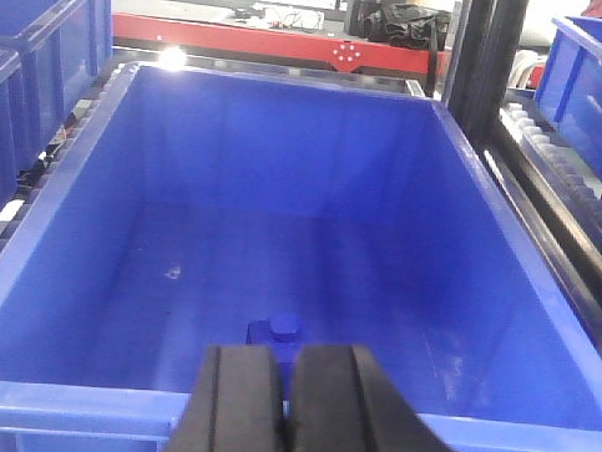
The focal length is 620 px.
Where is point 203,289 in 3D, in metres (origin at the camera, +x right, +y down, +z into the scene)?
(-0.096, 0.063, 0.608)

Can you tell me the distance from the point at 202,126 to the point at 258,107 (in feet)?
0.221

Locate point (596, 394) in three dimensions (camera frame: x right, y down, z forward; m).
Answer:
(0.157, 0.090, 0.336)

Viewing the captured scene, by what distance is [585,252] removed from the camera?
28.67 inches

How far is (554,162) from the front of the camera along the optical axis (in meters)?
0.942

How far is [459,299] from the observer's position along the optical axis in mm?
534

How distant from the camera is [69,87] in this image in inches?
32.99

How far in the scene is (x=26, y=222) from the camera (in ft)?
1.298

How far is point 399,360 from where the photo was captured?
0.556 m

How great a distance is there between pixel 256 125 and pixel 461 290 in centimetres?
30.4

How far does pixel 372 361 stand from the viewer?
0.352ft

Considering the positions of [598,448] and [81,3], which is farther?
[81,3]

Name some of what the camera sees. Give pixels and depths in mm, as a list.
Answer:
- crate (51, 242): 403 mm

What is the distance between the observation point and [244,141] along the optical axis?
2.317ft

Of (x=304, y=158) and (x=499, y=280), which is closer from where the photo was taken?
(x=499, y=280)

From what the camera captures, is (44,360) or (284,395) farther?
(44,360)

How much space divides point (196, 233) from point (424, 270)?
0.834ft

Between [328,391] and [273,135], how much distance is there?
62.2cm
